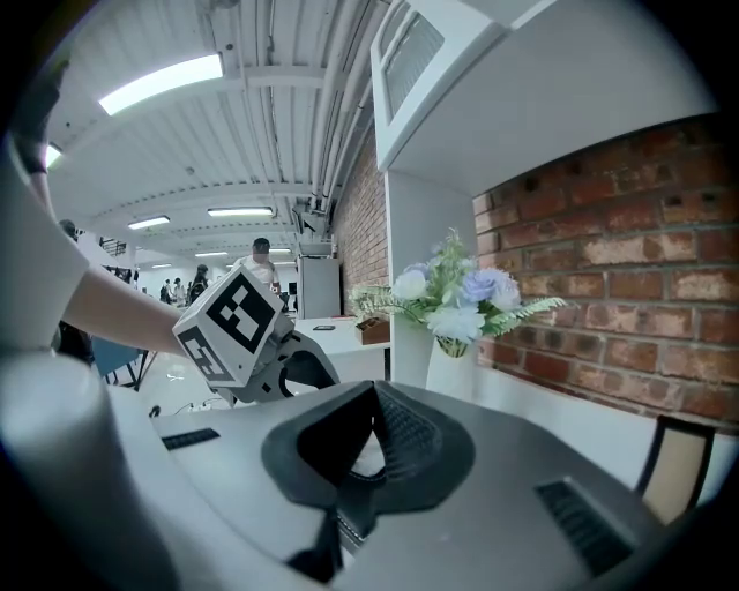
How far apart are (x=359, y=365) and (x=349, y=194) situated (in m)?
1.948

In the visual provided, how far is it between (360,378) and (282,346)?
0.771 meters

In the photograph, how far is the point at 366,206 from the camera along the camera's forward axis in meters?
1.332

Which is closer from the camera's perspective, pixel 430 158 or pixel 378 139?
pixel 430 158

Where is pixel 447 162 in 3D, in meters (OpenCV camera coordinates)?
(0.133, -0.243, 0.255)

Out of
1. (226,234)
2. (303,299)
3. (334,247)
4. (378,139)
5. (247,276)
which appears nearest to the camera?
(247,276)

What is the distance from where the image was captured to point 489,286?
167 millimetres

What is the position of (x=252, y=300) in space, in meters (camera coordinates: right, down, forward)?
(-0.109, 0.004, 0.139)

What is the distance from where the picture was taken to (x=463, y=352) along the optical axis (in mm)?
218

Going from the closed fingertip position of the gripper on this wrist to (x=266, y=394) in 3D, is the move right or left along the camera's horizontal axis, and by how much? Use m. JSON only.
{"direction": "left", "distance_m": 0.096}

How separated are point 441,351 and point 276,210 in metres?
3.818

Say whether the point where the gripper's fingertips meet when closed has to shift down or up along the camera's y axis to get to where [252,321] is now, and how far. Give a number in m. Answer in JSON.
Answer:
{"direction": "up", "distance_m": 0.032}

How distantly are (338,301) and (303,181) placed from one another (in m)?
2.130

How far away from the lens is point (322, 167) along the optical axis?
2.057 metres

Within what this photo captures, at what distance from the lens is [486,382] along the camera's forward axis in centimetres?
34.3

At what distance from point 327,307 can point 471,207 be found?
83.81 inches

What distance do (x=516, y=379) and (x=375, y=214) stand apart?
1182mm

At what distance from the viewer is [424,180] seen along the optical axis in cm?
31.7

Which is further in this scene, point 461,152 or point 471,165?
point 471,165

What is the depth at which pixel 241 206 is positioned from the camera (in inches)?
99.25

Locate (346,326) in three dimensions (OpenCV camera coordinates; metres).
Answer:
(-0.217, 0.241, 1.407)

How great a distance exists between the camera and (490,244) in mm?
406

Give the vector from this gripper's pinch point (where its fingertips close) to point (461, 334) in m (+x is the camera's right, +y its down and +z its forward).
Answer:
(0.097, -0.014, 0.060)

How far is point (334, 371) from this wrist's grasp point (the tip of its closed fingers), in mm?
140

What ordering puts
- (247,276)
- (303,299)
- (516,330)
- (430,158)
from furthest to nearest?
1. (303,299)
2. (516,330)
3. (430,158)
4. (247,276)

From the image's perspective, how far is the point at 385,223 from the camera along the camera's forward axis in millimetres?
1017

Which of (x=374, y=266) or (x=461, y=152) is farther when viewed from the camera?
(x=374, y=266)
